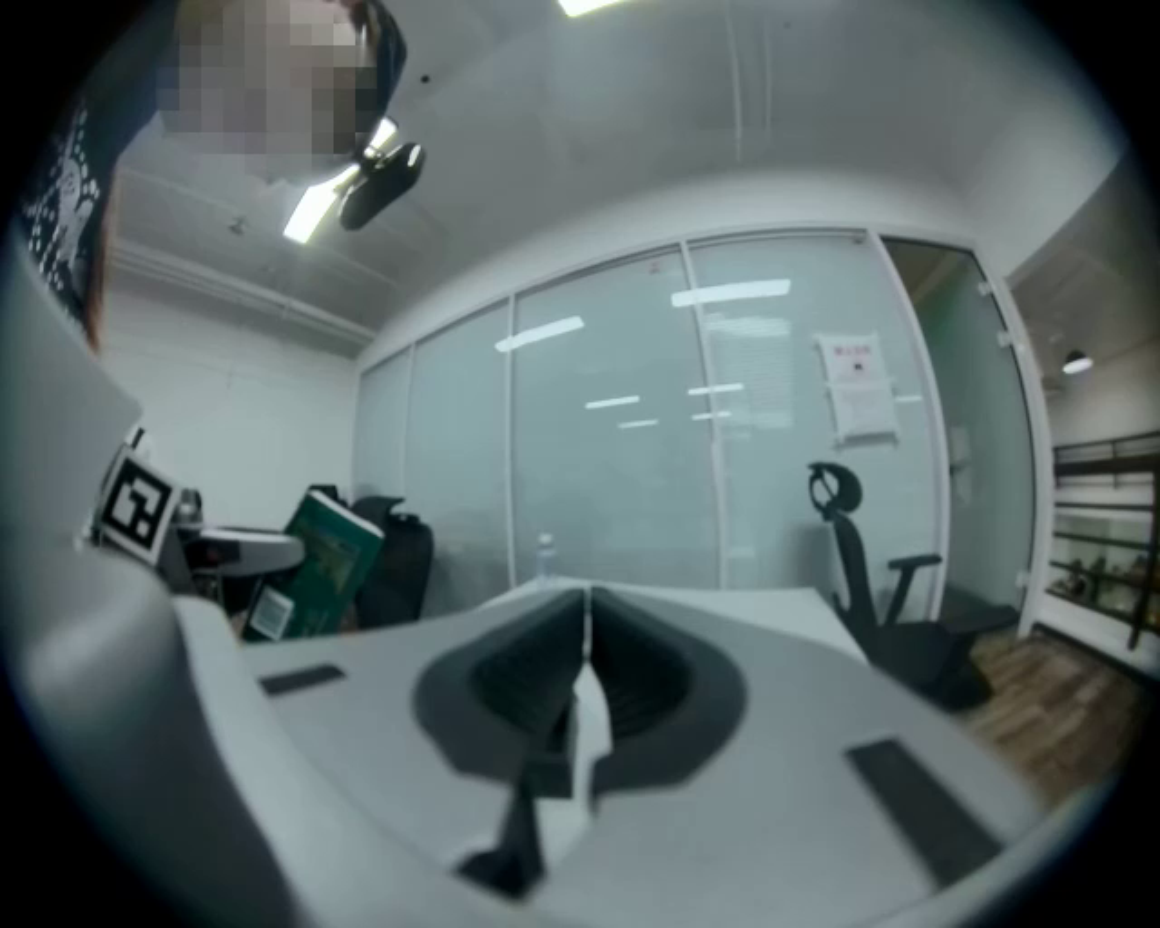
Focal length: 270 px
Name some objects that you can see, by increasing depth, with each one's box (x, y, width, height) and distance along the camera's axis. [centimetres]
1. clear plastic bottle: [536, 533, 20, 51], 75.1 cm
2. black office chair: [352, 497, 81, 132], 75.6 cm

